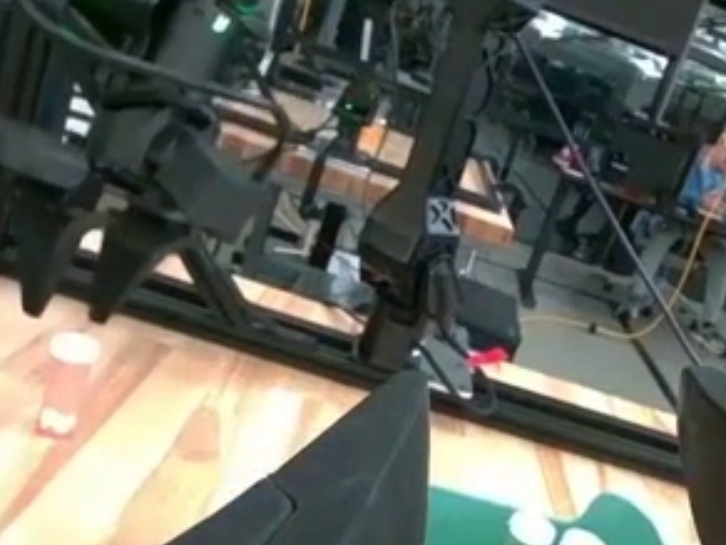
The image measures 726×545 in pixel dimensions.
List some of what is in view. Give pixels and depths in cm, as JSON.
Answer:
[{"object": "small pale bottle", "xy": [68, 379], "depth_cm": 52.9}]

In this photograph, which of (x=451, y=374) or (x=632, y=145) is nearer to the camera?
(x=451, y=374)

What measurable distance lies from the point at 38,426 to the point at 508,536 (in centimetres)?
30.1

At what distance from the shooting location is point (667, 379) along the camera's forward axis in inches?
141.48

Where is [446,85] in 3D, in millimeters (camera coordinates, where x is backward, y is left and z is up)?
(-663, -70, 153)

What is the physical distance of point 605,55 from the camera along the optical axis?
163.71 inches

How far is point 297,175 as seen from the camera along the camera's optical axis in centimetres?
177.3

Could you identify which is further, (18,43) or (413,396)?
(18,43)

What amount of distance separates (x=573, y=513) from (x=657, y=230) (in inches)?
144.55

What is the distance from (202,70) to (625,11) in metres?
4.096

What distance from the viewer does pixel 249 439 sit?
597 millimetres

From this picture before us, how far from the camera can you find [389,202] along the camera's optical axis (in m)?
0.692

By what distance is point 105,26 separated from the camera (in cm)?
45.8

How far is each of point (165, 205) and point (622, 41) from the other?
4.097m

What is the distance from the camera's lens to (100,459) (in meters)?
0.526

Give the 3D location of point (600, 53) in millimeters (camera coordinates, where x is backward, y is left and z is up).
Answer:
(-4160, -1266, 1166)

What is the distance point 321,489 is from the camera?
73 millimetres

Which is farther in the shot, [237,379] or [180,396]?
[237,379]
